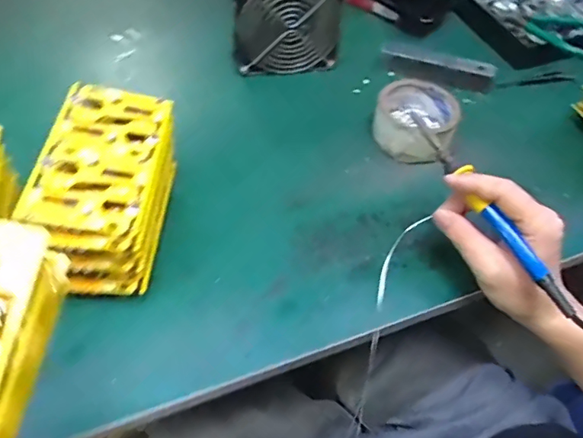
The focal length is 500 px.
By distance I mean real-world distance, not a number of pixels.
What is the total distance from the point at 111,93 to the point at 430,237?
30.3 centimetres

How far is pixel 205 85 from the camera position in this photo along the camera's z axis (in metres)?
1.633

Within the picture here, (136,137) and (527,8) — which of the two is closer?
(136,137)

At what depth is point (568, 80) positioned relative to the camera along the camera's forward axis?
2.068 ft

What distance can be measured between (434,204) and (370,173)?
7.6 centimetres

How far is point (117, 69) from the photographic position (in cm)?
158.0

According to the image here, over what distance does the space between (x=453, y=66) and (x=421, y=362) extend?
1.158ft

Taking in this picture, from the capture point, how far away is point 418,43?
0.619 metres

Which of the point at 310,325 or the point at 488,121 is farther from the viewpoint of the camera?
the point at 488,121

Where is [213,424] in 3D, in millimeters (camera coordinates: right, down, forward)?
(-78, 207, 503)

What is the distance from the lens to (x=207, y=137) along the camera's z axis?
5.626ft

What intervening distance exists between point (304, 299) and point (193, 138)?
1.379 metres

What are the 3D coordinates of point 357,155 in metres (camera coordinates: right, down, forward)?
(0.071, -0.068, 0.524)

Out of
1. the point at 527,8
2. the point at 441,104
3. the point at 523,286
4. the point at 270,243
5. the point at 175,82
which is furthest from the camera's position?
the point at 175,82

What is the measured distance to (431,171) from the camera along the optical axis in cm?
50.5

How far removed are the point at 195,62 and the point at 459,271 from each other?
1355mm

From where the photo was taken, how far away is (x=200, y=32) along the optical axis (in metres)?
1.546

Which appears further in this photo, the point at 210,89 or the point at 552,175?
the point at 210,89

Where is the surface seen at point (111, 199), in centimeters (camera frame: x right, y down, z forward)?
(-12.9, -1.4, 36.4)

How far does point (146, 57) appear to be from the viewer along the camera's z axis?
5.181 ft

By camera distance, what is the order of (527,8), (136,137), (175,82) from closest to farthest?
(136,137)
(527,8)
(175,82)

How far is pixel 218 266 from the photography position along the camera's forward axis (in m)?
0.436

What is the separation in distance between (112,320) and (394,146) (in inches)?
12.28
